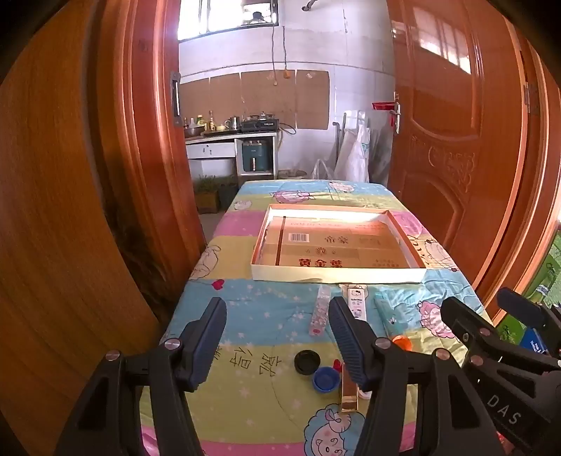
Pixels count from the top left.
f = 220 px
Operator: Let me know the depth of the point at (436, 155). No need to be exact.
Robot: It's 65 cm away.
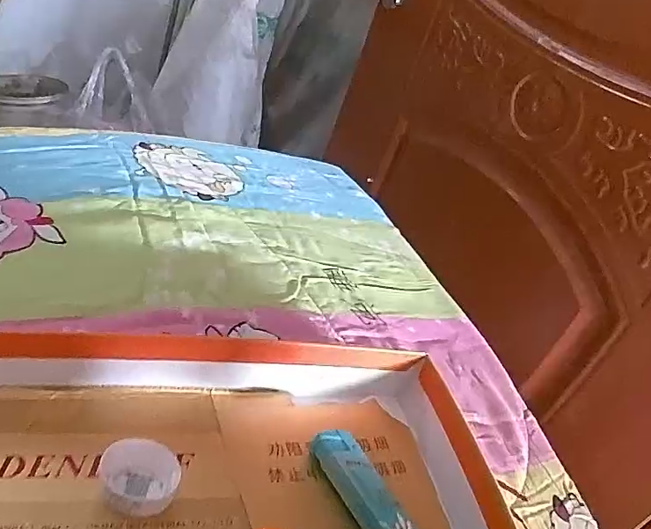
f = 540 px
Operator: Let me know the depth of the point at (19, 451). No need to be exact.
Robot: It's 17 cm away.
